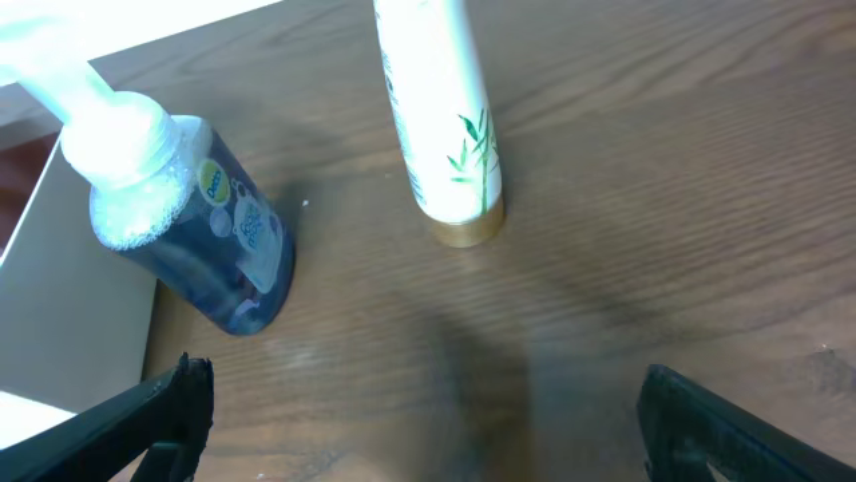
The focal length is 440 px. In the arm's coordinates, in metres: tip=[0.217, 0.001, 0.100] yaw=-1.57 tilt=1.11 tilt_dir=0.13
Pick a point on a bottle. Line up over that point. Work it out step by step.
Bottle: pixel (435, 86)
Spot straight below the gripper: below the image
Offset right in the image ≈ 0.003 m
Offset up in the image ≈ 0.123 m
Image right, in the arm's axes = (cos(yaw), sin(yaw)) = (cos(-1.57), sin(-1.57)) = (0.001, -1.000)
Image up, in the arm's axes = (-sin(yaw), cos(yaw)) = (1.000, 0.001)
Move = offset right × image right + offset up × image up = 0.003 × (0.001, -1.000) + 0.123 × (1.000, 0.001) = (0.123, -0.003) m
Goal = tip + move = (0.217, 0.001) + (0.123, -0.003) = (0.340, -0.002) m
Length of the move = √(0.123² + (-0.003)²) = 0.123 m
Lined up to begin with (within 0.02 m)? 0.123 ≥ 0.02, so no
